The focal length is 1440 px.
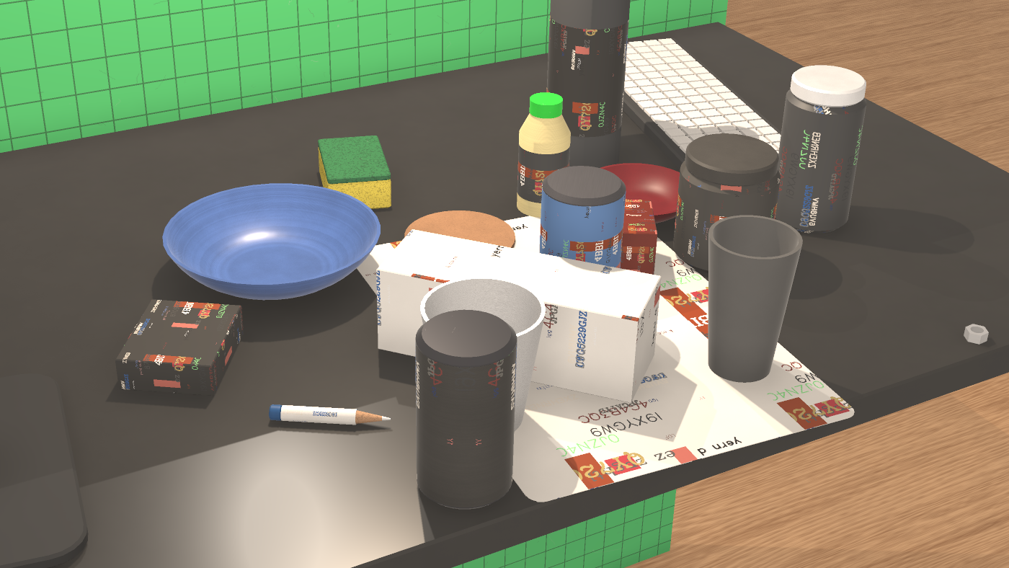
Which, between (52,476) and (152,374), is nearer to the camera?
(52,476)

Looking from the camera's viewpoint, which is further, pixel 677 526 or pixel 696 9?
pixel 677 526

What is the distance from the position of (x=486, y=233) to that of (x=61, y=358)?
390 millimetres

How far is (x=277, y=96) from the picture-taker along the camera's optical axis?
1.56 m

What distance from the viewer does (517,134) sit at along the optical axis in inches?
59.16

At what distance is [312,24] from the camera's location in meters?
1.54

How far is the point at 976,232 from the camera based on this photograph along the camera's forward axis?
4.382 ft

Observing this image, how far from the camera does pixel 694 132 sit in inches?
58.13

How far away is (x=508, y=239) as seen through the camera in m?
1.29

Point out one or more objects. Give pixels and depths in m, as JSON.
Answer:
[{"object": "bottle", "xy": [540, 149], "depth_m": 1.305}, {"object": "box", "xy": [575, 295], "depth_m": 1.073}]

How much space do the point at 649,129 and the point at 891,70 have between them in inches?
109.09

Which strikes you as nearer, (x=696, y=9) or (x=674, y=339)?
(x=674, y=339)

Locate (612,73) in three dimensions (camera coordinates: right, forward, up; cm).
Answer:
(10.4, 137.9, 20.2)

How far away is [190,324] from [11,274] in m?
0.21

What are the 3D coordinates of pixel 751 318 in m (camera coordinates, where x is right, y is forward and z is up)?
(0.184, 1.073, -0.026)

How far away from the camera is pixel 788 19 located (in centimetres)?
441.4

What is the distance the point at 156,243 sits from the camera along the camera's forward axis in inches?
50.39

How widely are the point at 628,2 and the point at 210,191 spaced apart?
0.44 metres
